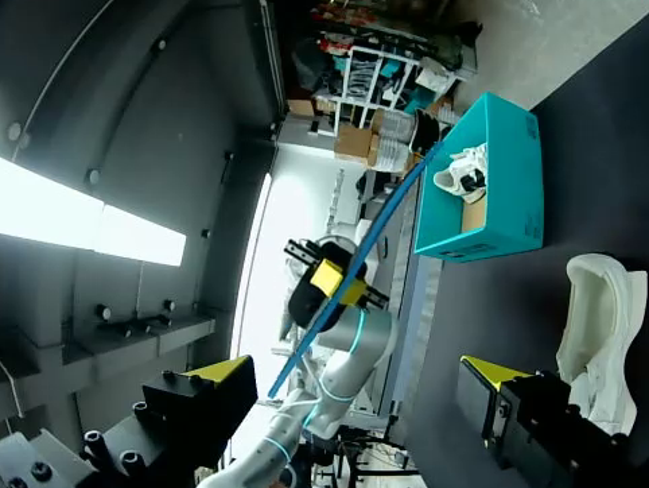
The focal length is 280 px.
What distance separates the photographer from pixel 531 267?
1.392 feet

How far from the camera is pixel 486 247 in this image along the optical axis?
50.1 centimetres

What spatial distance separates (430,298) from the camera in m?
0.919

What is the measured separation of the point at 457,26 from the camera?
2420mm

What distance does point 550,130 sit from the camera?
395 millimetres

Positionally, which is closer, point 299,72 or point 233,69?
point 299,72

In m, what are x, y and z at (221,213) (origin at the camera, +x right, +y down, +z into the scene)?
(-1.893, -0.562, 4.933)

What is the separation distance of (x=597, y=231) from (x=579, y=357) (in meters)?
0.192

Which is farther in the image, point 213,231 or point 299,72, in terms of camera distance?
point 213,231

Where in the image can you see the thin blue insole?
[366,243]

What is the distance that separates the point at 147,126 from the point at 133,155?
37.2cm

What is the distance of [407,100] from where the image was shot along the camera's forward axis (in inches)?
138.53

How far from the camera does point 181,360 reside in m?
4.280

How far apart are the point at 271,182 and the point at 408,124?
115.50 inches

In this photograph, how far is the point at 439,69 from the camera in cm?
256.9

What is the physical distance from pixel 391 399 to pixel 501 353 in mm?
934

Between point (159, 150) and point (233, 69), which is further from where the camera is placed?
point (233, 69)

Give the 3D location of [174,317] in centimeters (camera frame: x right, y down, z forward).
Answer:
(-240.0, 110.8, 391.5)
